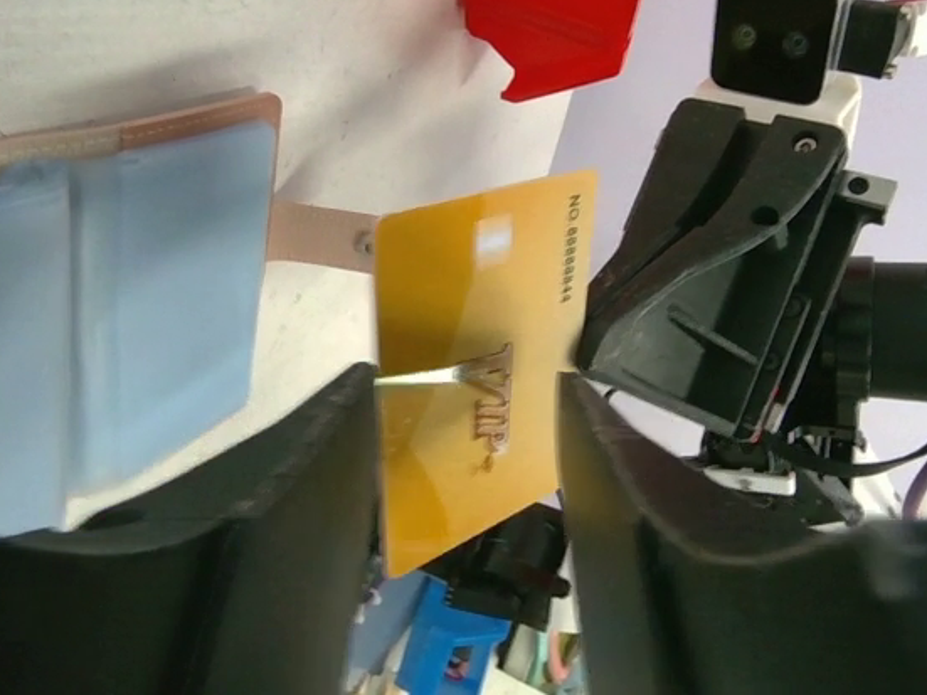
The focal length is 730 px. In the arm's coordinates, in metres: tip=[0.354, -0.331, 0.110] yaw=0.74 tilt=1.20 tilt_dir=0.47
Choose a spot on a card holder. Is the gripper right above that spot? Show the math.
Card holder: at (17, 315)
Where the gripper would land: (119, 245)
Error right in the image ~ -0.025 m
Error up in the image ~ 0.013 m, after correcting for the viewing angle (in raw pixels, the point is below the landing spot)
Image right, in the arm's axes = (cos(yaw), sin(yaw)) = (cos(0.74), sin(0.74)) = (0.738, 0.674)
Image up, in the arm's axes = (-sin(yaw), cos(yaw)) = (-0.674, 0.738)
Move = error right * image right + error up * image up = -0.025 * (0.738, 0.674) + 0.013 * (-0.674, 0.738) = (-0.027, -0.007) m
New position = tip + move = (0.354, -0.331) + (-0.027, -0.007) = (0.327, -0.338) m
Length of the move = sqrt((-0.027)**2 + (-0.007)**2) = 0.028 m
Lined up (within 0.02 m)? 0.028 >= 0.02, so no
